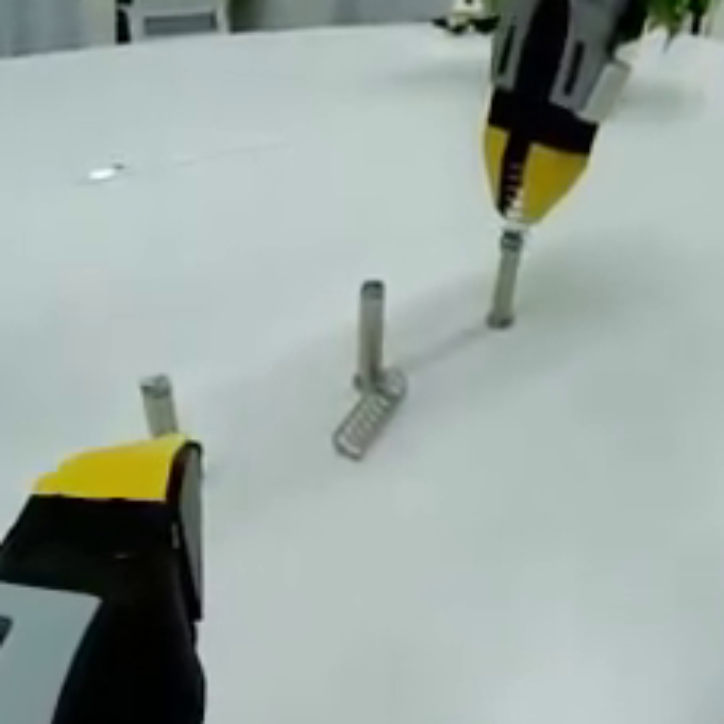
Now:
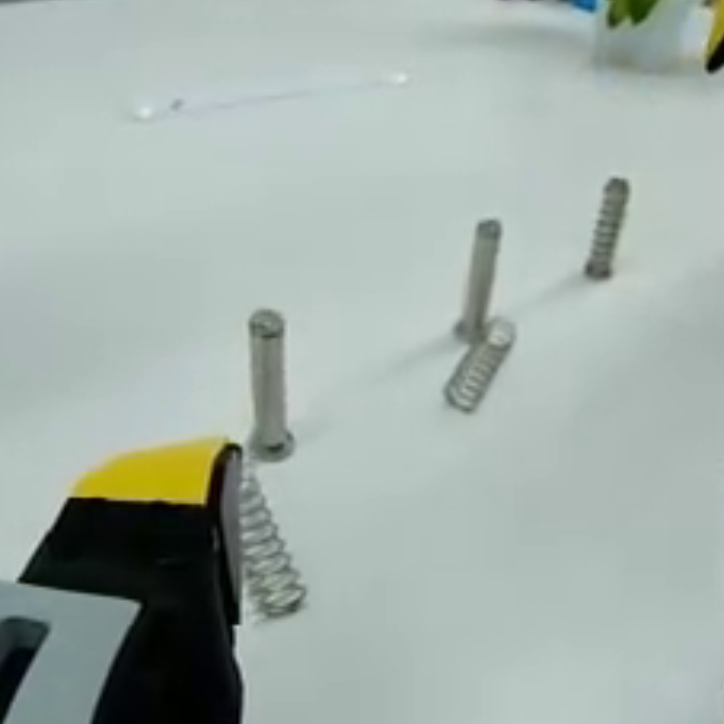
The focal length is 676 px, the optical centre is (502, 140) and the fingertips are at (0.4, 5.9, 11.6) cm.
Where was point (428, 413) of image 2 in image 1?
[325, 459]
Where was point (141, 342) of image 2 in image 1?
[78, 395]
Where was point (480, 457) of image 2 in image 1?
[377, 500]
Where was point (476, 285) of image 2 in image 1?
[368, 340]
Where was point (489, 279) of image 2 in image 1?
[379, 334]
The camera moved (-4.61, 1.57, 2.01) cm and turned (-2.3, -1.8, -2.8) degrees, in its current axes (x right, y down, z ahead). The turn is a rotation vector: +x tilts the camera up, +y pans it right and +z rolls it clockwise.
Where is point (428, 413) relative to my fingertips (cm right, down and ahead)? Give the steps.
Same point in image 1: (325, 459)
Lens distortion: too large to triangulate
Estimated depth ≈ 25.2 cm
Right of the camera ≈ -2.9 cm
Down from the camera ≈ 10.8 cm
Offset = (right, down, depth) - fingertips = (-2.9, 10.8, 25.2) - (0.4, 5.9, 11.6) = (-3.3, 4.9, 13.6) cm
Between the fingers? no
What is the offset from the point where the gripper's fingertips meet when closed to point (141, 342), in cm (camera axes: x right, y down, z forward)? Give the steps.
Same point in image 1: (78, 395)
Lens distortion: too large to triangulate
Estimated depth ≈ 25.3 cm
Right of the camera ≈ -15.6 cm
Down from the camera ≈ 8.7 cm
Offset = (right, down, depth) - fingertips = (-15.6, 8.7, 25.3) - (0.4, 5.9, 11.6) = (-16.0, 2.8, 13.7) cm
Between the fingers? no
